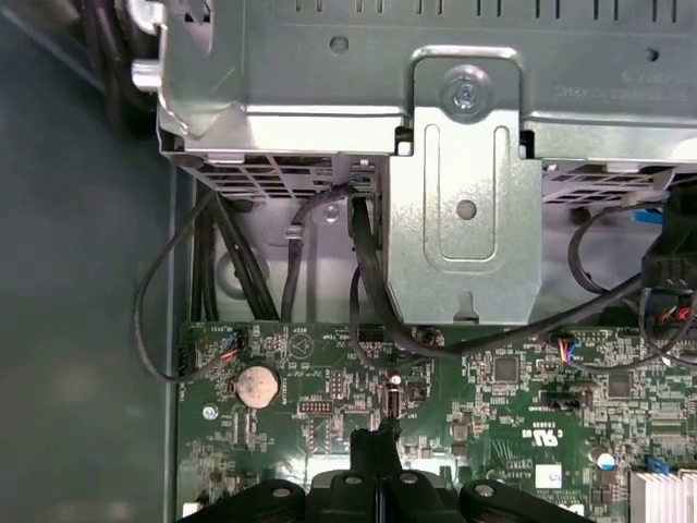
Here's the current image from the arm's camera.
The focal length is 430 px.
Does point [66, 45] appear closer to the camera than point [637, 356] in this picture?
Yes.

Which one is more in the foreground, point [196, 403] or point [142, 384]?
Point [142, 384].

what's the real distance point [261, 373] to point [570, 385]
6.1 in.

